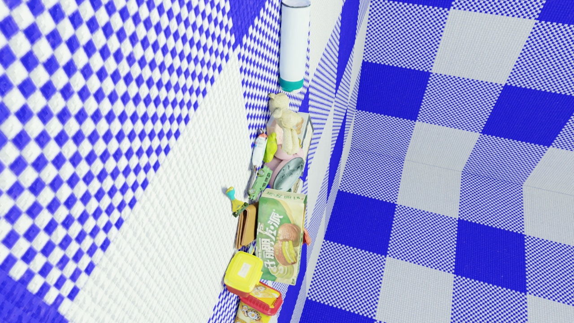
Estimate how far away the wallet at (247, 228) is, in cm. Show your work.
Endpoints: (251, 204), (244, 246)
True size: about 10.7 cm
Apparent size = sqrt((251 - 244)^2 + (246 - 204)^2) = 43 px
Focal length: about 410 px
Depth = focal length * true size / apparent size = 410 * 10.7 / 43 = 102.0 cm
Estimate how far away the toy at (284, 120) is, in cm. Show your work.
Endpoints: (277, 93), (297, 153)
True size: about 15.1 cm
Apparent size = sqrt((297 - 277)^2 + (153 - 93)^2) = 63 px
Depth = focal length * true size / apparent size = 410 * 15.1 / 63 = 98.3 cm
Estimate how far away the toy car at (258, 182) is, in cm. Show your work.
Endpoints: (268, 167), (251, 202)
True size: about 9.4 cm
Apparent size = sqrt((268 - 251)^2 + (202 - 167)^2) = 39 px
Depth = focal length * true size / apparent size = 410 * 9.4 / 39 = 98.8 cm
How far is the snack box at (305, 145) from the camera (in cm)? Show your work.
Endpoints: (303, 112), (303, 176)
True size: about 21.6 cm
Apparent size = 176 - 112 = 64 px
Depth = focal length * true size / apparent size = 410 * 21.6 / 64 = 138.4 cm
